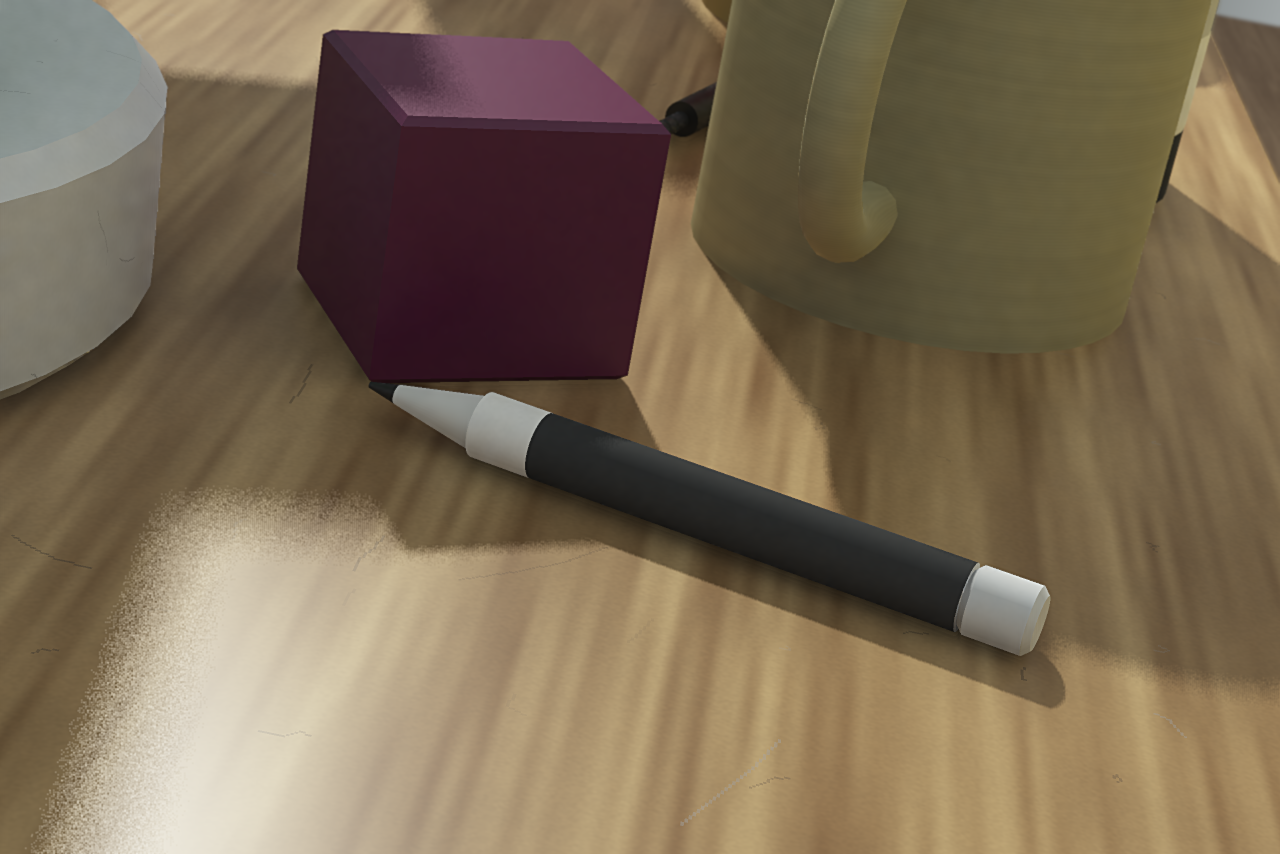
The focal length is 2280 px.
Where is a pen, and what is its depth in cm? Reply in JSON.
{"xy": [737, 515], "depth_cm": 29.8}
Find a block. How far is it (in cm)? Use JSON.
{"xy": [478, 207], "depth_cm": 32.5}
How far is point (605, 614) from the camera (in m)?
0.283
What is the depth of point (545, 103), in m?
0.331
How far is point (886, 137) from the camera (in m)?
0.370
